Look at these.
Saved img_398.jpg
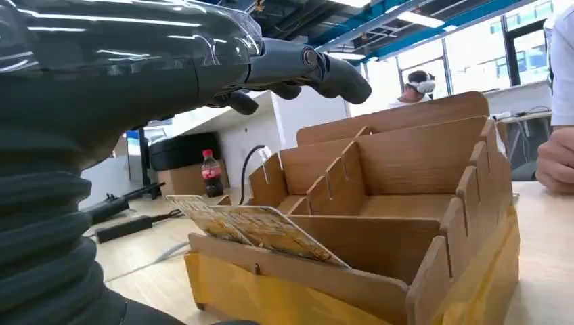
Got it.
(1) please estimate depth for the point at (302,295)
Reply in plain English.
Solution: The camera is 13.9 cm from the point at (302,295).
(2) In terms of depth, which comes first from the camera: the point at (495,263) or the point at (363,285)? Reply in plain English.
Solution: The closer one is the point at (363,285).
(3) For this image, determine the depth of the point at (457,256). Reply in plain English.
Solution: Depth: 12.3 cm.
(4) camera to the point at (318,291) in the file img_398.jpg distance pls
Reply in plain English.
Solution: I'd say 13.1 cm.
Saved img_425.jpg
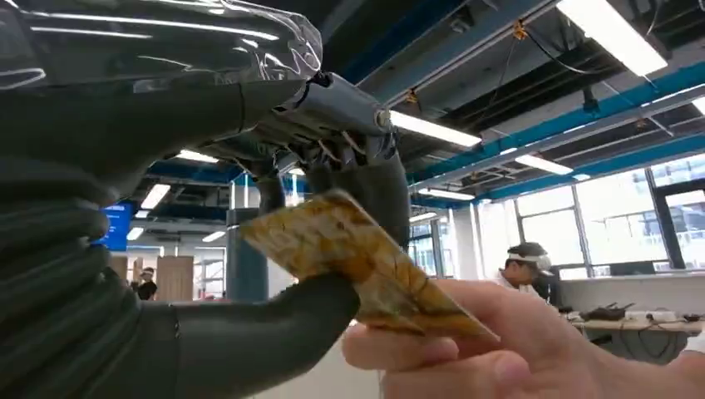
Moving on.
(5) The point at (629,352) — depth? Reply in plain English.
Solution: Approximately 188.0 cm.
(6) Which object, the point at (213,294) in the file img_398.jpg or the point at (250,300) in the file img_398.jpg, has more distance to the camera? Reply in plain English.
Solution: That's the point at (213,294) in the file img_398.jpg.
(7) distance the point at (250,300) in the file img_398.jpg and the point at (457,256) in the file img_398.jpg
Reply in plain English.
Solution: 11.7 cm or so.
